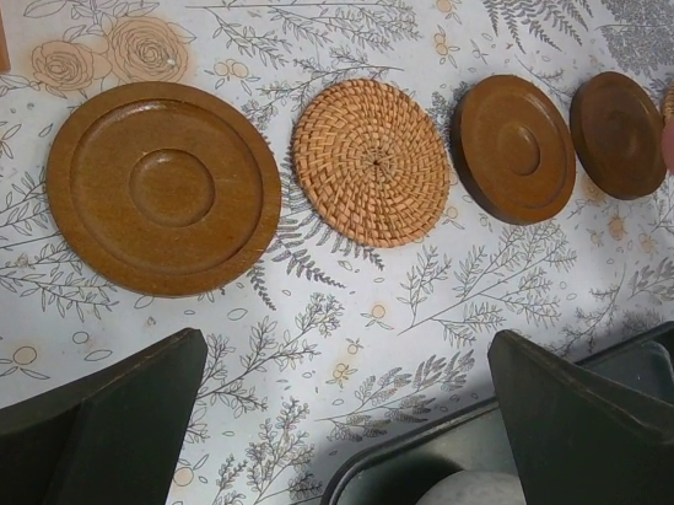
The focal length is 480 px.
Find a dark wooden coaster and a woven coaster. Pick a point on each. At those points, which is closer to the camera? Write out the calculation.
Dark wooden coaster: pixel (615, 118), depth ~ 39.7 cm
Woven coaster: pixel (372, 168), depth ~ 29.1 cm
Depths: 29.1 < 39.7
Closer to the camera: woven coaster
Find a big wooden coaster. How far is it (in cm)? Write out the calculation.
Location: (165, 186)
Edge pixels: (48, 189), (279, 189)
Apparent size = 279 - 48 = 231 px
Physical size ~ 10.7 cm
Distance = focal length * physical size / apparent size = 480 * 10.7 / 231 = 22.2 cm
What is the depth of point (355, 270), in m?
0.282
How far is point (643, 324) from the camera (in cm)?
38.5
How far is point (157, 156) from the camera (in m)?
0.237
